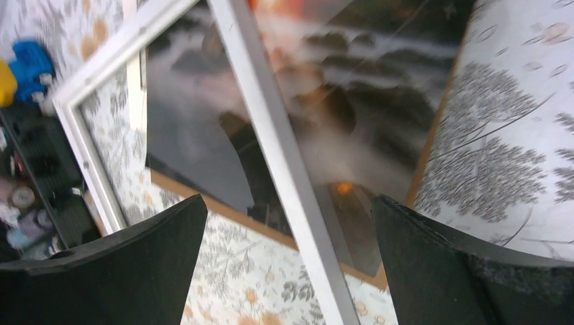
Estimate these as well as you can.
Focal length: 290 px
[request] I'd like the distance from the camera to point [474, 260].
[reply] Point [474, 260] sits 0.068 m from the camera.
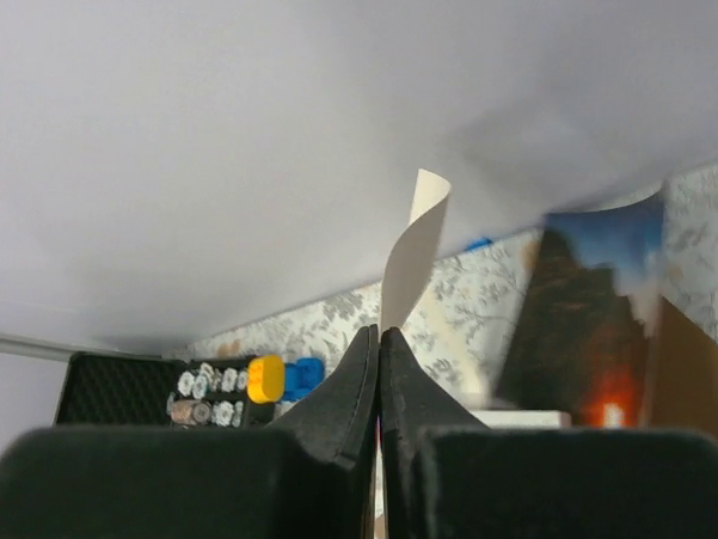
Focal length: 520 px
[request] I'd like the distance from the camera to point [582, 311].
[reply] Point [582, 311] sits 0.473 m from the camera.
